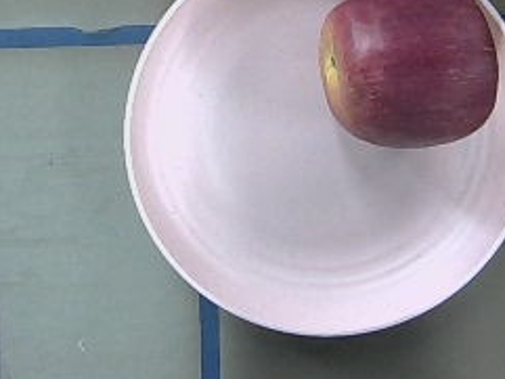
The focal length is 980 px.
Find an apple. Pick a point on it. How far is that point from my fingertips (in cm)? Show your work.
Where the fingertips would meet: pixel (286, 286), depth: about 15.9 cm
Apple: pixel (409, 65), depth: about 41.2 cm
Forward = object depth - fingertip depth = 41.2 - 15.9 = 25.3 cm
Right of the fingertips: about 7.0 cm
Down from the fingertips: about -3.1 cm
Total distance = sqrt(forward^2 + right^2 + down^2) = sqrt(25.3^2 + 7.0^2 + (-3.1)^2) = 26.4 cm
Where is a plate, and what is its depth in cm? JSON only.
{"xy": [223, 199], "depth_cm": 49.3}
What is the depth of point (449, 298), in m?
0.508
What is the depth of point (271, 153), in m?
0.493
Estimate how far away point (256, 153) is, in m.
0.493
